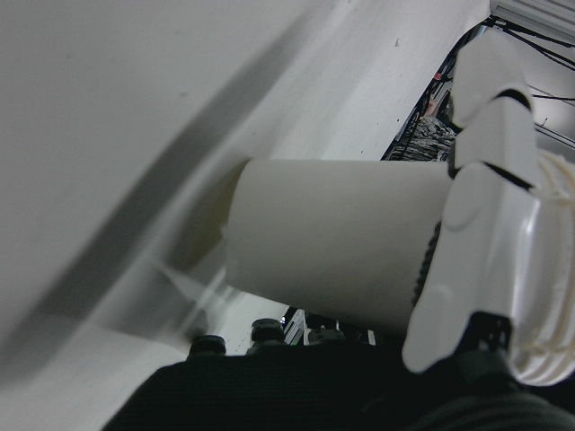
i need the depth for the surface at <339, 258>
Report lengths in millimeters.
129
Estimate depth: the surface at <7, 78>. Report lengths in millimeters.
68
distance the surface at <208, 370> and the surface at <199, 90>
Report lengths in millimeters.
76
Need depth of the surface at <510, 241> from the camera. Report lengths in millimeters.
78
